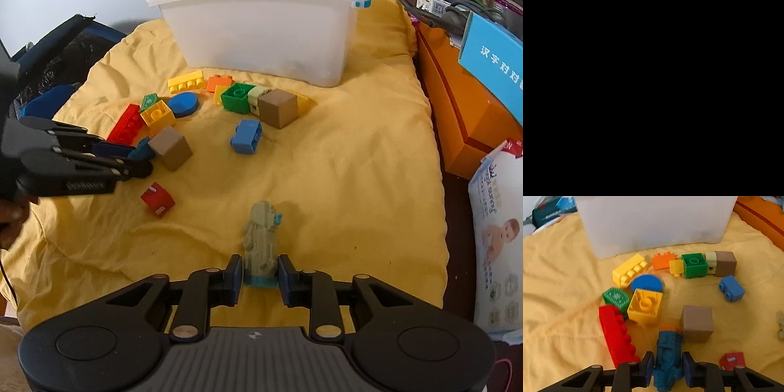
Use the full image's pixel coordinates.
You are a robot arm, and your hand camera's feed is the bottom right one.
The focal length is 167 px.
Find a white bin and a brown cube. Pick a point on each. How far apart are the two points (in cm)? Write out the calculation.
White bin: pixel (654, 209), depth: about 19.3 cm
Brown cube: pixel (697, 324), depth: about 15.8 cm
Difference in the image plane: about 16.3 cm
Depth difference = 19.3 - 15.8 = 3.5 cm
Distance = sqrt(difference in the image plane^2 + depth difference^2) = sqrt(16.3^2 + 3.5^2) = 16.7 cm
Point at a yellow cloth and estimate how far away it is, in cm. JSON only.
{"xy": [546, 316], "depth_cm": 17.9}
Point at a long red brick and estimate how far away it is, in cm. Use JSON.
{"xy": [616, 336], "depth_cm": 15.1}
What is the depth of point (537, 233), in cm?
27.1
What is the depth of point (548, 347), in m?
0.157
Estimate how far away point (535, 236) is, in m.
0.265
